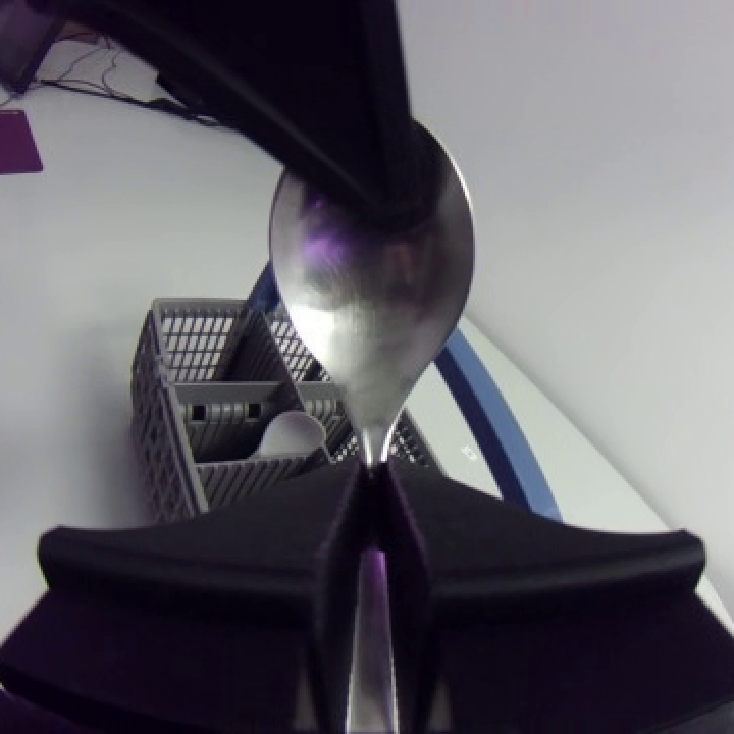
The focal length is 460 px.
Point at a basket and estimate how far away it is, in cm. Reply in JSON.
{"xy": [227, 370], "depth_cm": 32.1}
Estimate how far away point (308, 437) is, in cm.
25.5
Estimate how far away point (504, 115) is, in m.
0.665
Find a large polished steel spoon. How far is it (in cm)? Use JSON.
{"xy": [372, 284], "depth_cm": 10.3}
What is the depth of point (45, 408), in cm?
27.4
